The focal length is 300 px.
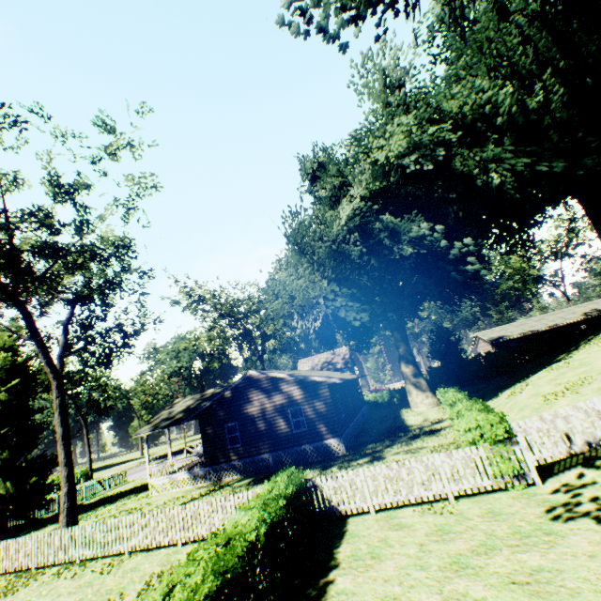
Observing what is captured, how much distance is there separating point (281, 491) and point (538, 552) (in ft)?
20.4

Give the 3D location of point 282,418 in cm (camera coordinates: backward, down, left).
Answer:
(-2080, 816, 127)

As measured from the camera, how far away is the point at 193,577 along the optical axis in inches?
207

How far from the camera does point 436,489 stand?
9.55 meters

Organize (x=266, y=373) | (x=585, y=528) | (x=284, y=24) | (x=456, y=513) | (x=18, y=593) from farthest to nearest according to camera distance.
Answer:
(x=266, y=373) > (x=18, y=593) > (x=284, y=24) > (x=456, y=513) > (x=585, y=528)

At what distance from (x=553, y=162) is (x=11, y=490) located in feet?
134

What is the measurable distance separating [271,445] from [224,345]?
28.8 meters

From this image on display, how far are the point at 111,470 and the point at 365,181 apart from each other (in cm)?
6468

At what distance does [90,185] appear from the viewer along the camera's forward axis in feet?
48.9

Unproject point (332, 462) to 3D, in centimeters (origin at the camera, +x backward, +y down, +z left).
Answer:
(-1803, 972, -194)

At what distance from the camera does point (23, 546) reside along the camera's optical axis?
44.2 feet

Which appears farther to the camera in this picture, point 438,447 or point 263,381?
point 263,381

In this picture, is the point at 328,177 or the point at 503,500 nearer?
the point at 503,500

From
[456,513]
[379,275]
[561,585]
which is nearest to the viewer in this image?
[561,585]

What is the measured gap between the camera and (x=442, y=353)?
130 ft

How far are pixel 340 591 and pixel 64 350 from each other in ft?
62.1

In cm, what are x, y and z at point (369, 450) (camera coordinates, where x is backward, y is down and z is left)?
(-1864, 929, -428)

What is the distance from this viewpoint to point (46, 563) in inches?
508

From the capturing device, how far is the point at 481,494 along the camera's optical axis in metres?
9.34

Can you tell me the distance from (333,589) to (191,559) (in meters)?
3.32

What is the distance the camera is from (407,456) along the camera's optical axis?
50.0 ft

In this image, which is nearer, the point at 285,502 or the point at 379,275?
the point at 285,502

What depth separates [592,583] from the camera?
5188 millimetres
